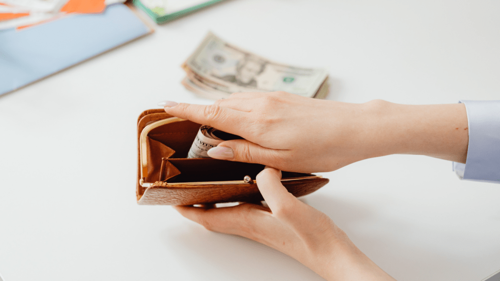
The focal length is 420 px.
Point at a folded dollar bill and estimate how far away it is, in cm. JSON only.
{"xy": [246, 72], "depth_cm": 49.0}
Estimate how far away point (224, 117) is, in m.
0.303
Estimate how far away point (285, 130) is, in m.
0.303
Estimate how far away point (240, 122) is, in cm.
30.6
